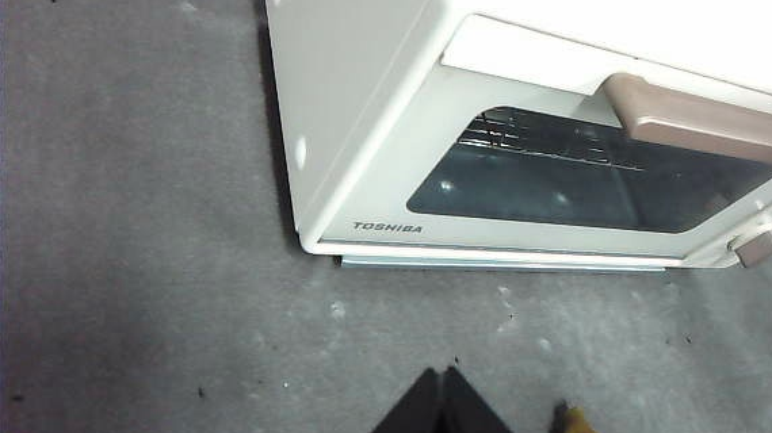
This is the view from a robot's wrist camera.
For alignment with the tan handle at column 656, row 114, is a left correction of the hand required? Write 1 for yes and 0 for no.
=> 0
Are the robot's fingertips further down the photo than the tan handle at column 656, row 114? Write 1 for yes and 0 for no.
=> 1.
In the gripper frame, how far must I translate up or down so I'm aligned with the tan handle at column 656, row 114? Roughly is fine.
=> 3 centimeters up.
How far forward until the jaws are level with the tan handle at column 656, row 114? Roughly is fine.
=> Approx. 14 centimeters.
